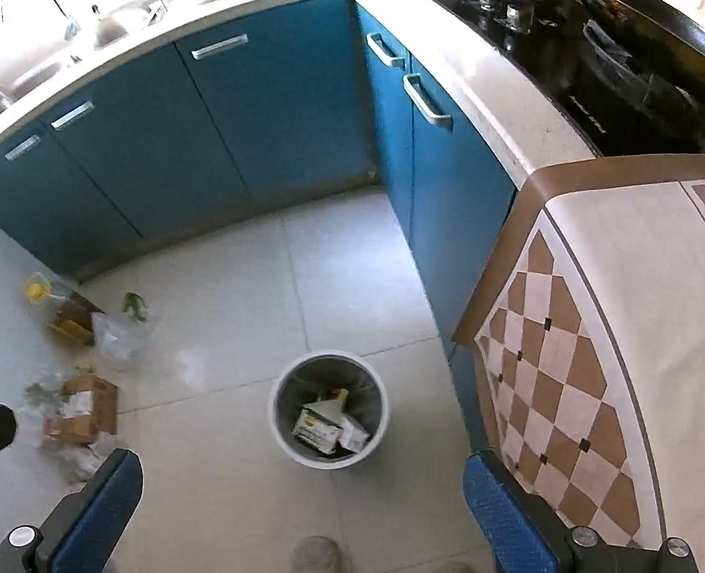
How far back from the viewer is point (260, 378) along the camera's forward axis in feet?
3.45

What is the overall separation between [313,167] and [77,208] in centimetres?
75.8

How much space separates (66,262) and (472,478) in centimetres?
152.4

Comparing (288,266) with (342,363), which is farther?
(288,266)

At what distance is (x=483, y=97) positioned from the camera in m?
0.40

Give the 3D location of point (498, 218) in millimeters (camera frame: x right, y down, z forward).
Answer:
(181, -87, 456)

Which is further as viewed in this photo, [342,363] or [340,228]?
[340,228]

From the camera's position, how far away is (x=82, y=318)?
1.08 m

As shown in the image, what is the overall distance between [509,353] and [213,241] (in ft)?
3.68

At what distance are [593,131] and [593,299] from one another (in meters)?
0.22

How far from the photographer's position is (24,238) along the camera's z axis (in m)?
0.98

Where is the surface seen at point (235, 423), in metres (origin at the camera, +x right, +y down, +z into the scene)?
(-0.318, 0.375, 0.994)

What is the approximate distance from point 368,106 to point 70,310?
1118 mm

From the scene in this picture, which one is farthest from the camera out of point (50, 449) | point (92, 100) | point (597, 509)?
point (50, 449)

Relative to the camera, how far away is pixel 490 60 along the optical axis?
1.430 feet

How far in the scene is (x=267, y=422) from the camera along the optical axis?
989 mm

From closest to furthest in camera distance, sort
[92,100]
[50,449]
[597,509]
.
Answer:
[597,509]
[92,100]
[50,449]

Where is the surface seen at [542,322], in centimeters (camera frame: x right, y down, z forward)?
(19.2, 3.0, 35.8)

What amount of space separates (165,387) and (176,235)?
20.95 inches

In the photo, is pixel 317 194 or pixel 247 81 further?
pixel 317 194

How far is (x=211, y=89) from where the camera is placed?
32.73 inches

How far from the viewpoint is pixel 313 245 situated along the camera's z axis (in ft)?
4.08

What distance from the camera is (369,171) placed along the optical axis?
1.25 m
